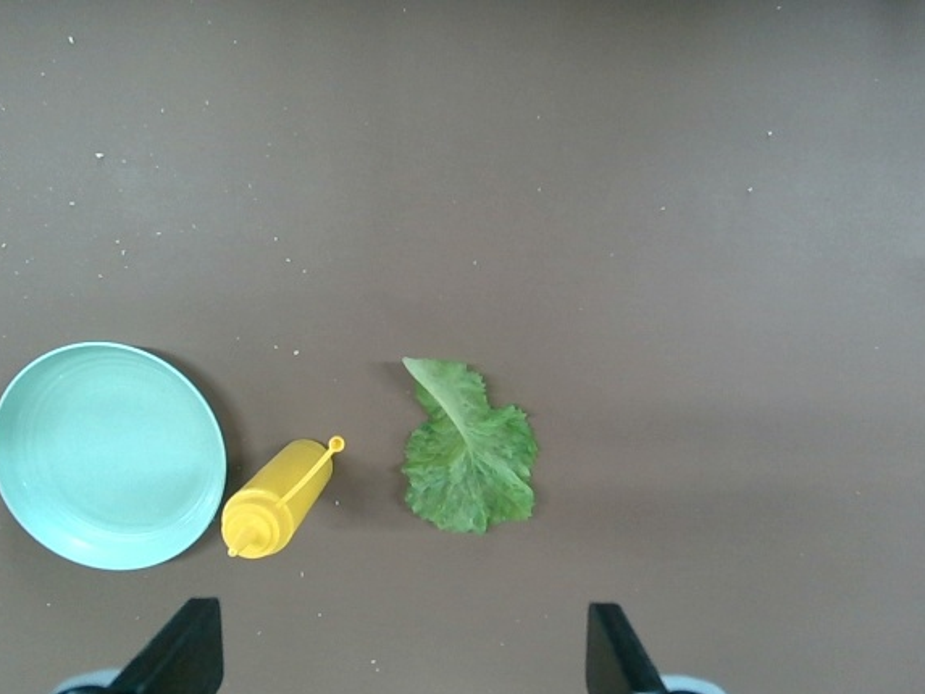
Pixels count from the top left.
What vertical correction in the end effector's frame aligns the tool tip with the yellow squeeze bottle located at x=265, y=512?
Down: 45 mm.
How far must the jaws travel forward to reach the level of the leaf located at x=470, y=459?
365 mm.
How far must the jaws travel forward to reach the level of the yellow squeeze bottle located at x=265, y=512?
230 mm.
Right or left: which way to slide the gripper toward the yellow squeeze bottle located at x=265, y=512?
Left.
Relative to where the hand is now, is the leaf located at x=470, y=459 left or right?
Right.
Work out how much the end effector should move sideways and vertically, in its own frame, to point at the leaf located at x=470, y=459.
Right: 30 mm and down: 41 mm.
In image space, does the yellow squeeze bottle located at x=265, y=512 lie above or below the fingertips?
Above.
